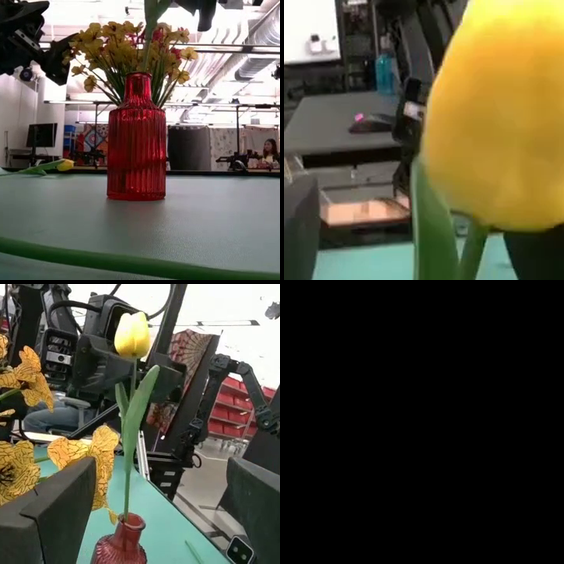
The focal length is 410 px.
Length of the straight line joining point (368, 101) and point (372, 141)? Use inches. 15.4
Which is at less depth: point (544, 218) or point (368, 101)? point (544, 218)
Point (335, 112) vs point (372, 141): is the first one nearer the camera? No.
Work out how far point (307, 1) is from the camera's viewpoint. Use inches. 117.5
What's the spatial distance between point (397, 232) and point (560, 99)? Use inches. 23.2
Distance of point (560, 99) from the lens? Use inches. 2.6
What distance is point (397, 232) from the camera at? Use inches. 25.0
